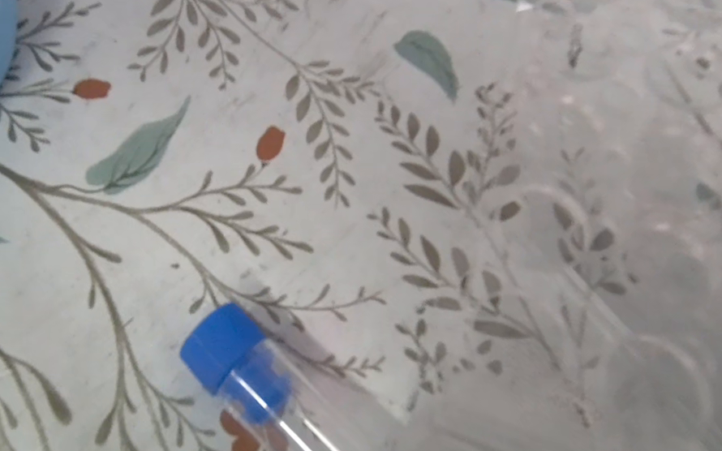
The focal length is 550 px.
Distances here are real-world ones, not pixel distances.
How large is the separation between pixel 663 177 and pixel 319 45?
0.288 feet

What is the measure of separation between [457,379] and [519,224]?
3.7 cm

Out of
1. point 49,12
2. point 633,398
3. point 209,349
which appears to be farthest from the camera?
point 49,12

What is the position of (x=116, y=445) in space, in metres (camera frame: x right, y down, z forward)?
(-0.049, 0.041, 0.099)

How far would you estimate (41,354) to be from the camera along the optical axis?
4.09 inches

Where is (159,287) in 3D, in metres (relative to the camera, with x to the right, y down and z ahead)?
(-0.045, 0.013, 0.114)

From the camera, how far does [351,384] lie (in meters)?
0.112

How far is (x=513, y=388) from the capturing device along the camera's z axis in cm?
11.6

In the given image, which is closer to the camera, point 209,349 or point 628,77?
point 209,349

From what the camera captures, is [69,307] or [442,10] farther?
[442,10]

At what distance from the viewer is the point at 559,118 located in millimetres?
148

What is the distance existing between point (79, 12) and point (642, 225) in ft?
0.501

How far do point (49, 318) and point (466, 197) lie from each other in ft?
0.323

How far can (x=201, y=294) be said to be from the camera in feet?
0.378

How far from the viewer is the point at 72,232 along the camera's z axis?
0.385 feet

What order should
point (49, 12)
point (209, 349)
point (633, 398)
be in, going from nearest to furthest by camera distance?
point (209, 349) → point (633, 398) → point (49, 12)

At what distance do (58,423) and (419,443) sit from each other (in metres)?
0.073

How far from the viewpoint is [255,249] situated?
0.122 meters

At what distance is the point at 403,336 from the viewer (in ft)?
0.387

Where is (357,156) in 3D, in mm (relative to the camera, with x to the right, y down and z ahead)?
(-2, -15, 137)

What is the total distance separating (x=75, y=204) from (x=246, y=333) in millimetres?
56

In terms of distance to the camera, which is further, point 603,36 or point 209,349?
point 603,36

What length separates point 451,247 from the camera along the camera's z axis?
12.9 centimetres
